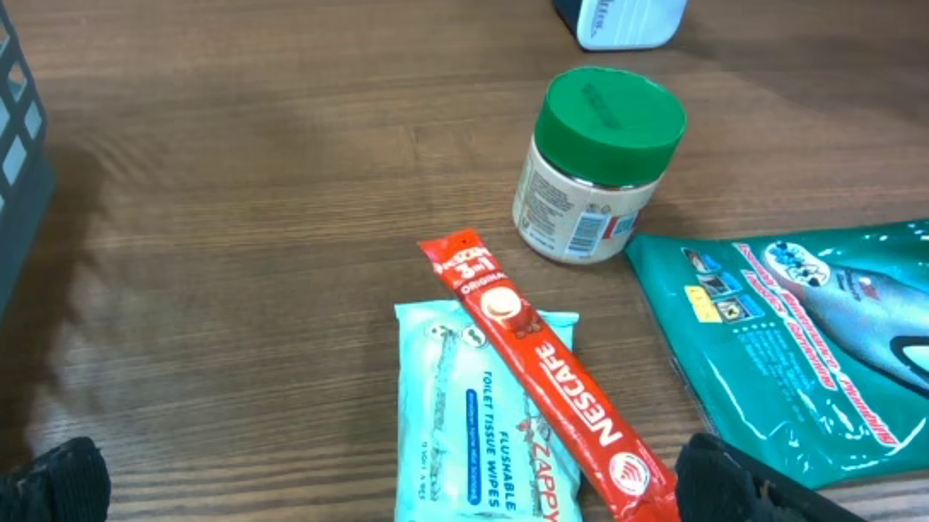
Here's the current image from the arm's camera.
Suppose something hits the mint wipes packet at (489,516) on the side next to the red stick packet at (629,475). Does the mint wipes packet at (489,516) move right or left in the image? left
Sweeping a sheet leftward across the whole view, which ends up covered first: the mint wipes packet at (489,516) or the red stick packet at (629,475)? the red stick packet
Which of the green-lidded jar or the mint wipes packet at (489,516) leaves more empty space between itself and the top of the image? the mint wipes packet
With pixel rows counted downward from the top edge, which has the smaller row number, the mint wipes packet at (489,516) or the green-lidded jar? the green-lidded jar
Suppose the image is mirrored across its horizontal midline. Is the green-lidded jar then right or left of centre? right
